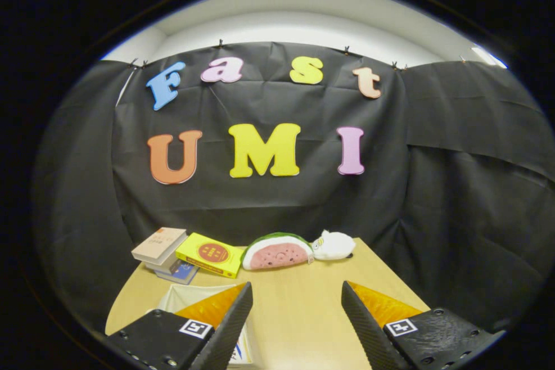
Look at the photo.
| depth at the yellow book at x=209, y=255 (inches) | 24.6 |
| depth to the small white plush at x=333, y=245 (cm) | 73.5 |
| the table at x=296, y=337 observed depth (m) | 0.365 |
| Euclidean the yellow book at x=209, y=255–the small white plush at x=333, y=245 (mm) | 510 |
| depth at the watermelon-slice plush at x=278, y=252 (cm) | 68.3 |
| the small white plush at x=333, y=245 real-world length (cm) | 19.2 |
